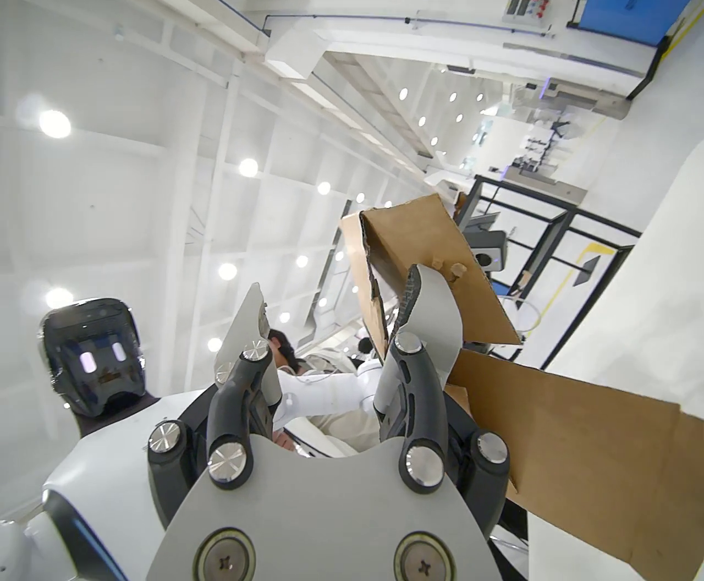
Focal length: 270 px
depth at point x=576, y=56 - 2.4 metres
point x=581, y=105 distance from viewpoint - 3.1 metres
additional distance point x=300, y=36 beyond point x=70, y=25 - 1.0 metres
3D distance between point x=576, y=56 and point x=70, y=25 - 4.8 metres
viewer distance to point x=313, y=158 - 4.3 metres
point x=271, y=182 depth from viewpoint - 3.9 metres
point x=372, y=66 z-depth - 3.7 metres
